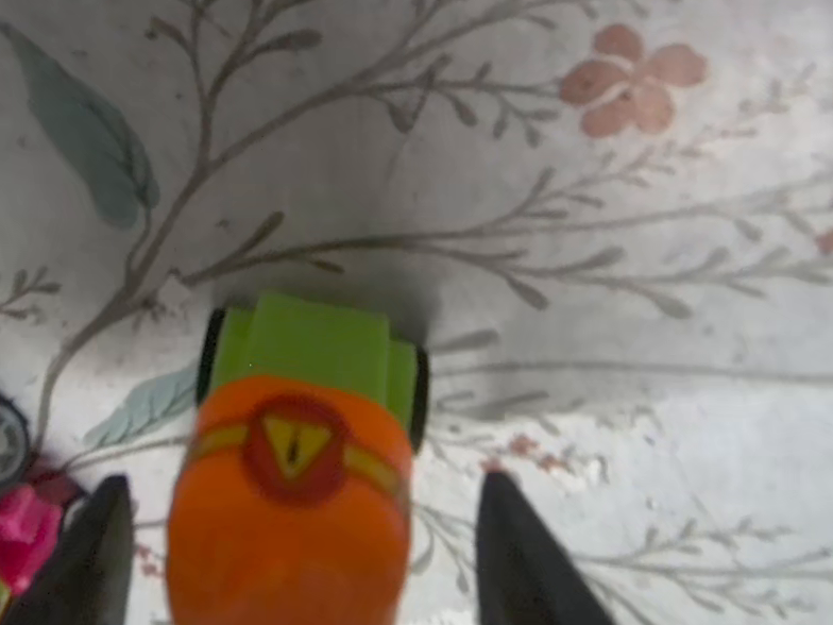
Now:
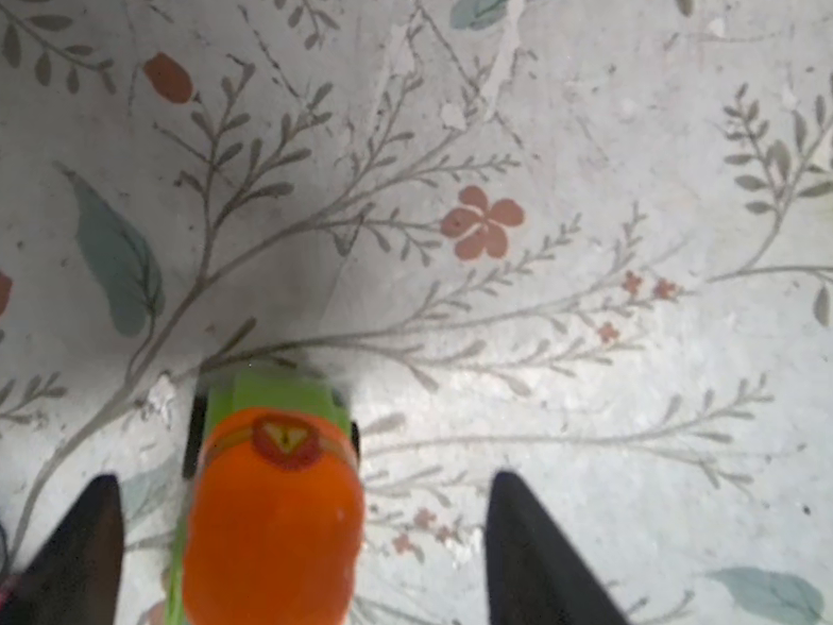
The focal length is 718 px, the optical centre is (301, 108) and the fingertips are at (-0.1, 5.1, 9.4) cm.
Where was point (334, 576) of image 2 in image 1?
out of view
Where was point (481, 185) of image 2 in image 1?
[634, 23]
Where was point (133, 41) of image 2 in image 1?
out of view
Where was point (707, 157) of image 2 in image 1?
out of view
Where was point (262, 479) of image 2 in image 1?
[256, 515]
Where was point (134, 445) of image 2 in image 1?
[149, 347]
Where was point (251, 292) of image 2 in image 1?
[273, 180]
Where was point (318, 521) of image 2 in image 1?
[334, 569]
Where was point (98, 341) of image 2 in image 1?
[85, 234]
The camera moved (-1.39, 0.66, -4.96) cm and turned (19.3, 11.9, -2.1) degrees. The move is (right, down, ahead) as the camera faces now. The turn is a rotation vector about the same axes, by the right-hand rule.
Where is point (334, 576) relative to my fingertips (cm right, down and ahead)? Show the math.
Match in image 1: out of view, so can't triangulate
Depth by eye ≈ 10.1 cm
Right of the camera ≈ 0.5 cm
Down from the camera ≈ 6.2 cm
From the fingertips = (right, down, depth) - fingertips = (0.5, 6.2, 10.1) - (-0.1, 5.1, 9.4) = (0.6, 1.1, 0.7) cm
Would closing now pinch that exact spot? maybe
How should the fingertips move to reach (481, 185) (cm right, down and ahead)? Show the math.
Match in image 1: (634, 23)
Lens distortion: small, but non-square pixels can throw off triangulation
Depth by eye ≈ 13.3 cm
Right of the camera = (x - centre x) * depth / focal length = (481 - 301) * 13.3 / 718 = 3.3 cm
Down from the camera = (y - centre y) * depth / focal length = (185 - 108) * 13.3 / 718 = 1.4 cm
From the fingertips = (right, down, depth) - fingertips = (3.3, 1.4, 13.3) - (-0.1, 5.1, 9.4) = (3.4, -3.7, 3.9) cm
Would closing now pinch that exact spot? no
